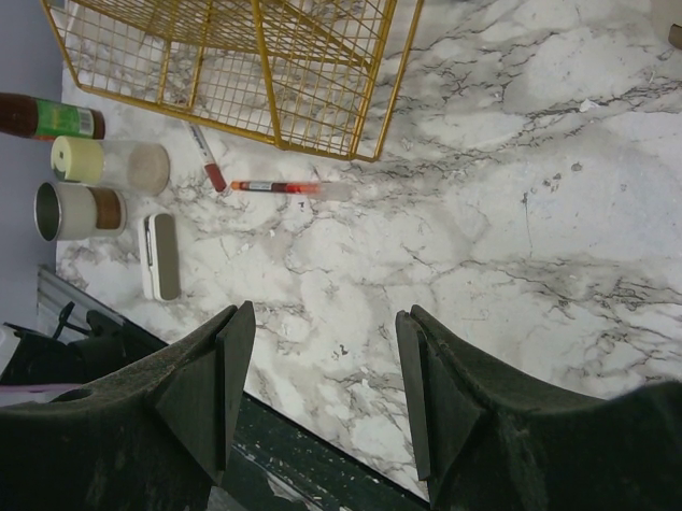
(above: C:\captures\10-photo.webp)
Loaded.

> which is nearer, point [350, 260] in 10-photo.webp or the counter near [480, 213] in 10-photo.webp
The counter near [480, 213] in 10-photo.webp.
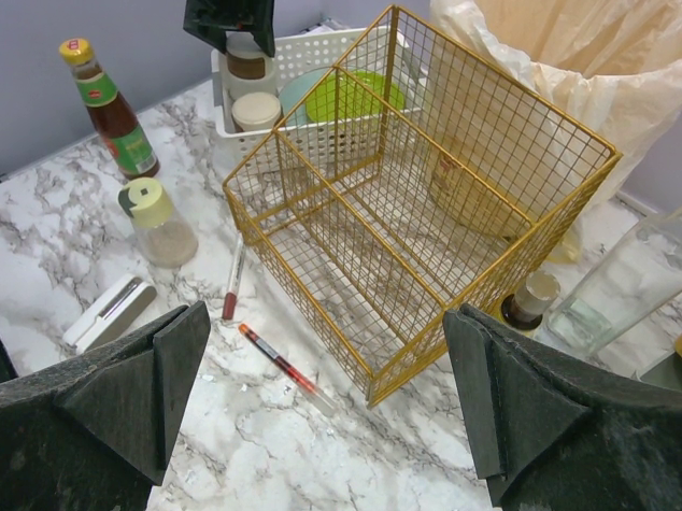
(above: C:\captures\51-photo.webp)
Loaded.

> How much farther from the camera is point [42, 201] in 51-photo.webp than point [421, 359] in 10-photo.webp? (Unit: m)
0.484 metres.
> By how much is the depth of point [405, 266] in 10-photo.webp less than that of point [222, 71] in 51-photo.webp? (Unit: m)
0.284 metres.
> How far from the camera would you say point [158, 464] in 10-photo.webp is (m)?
About 0.072 metres.
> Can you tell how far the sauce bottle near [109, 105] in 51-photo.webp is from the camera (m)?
About 0.509 metres.
